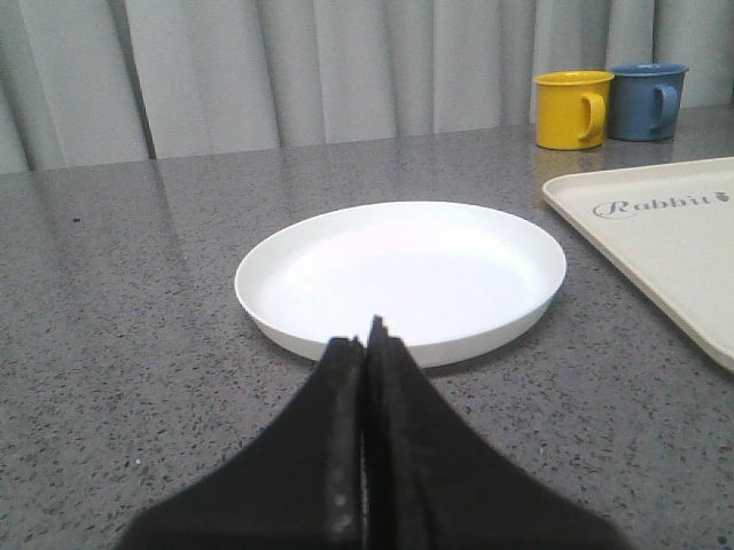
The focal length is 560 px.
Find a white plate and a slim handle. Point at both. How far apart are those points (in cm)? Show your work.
White plate: pixel (460, 277), depth ≈ 34.0 cm
Slim handle: pixel (594, 102), depth ≈ 54.3 cm
Offset in the image plane ≈ 22.6 cm
Depth offset = 54.3 - 34.0 = 20.3 cm
Straight-line distance = sqrt(offset in the image plane^2 + depth offset^2) = sqrt(22.6^2 + 20.3^2) = 30.4 cm
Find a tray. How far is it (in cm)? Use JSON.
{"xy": [661, 220], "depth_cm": 38.9}
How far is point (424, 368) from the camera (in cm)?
26.1
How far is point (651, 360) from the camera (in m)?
0.25
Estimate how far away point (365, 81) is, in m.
0.67
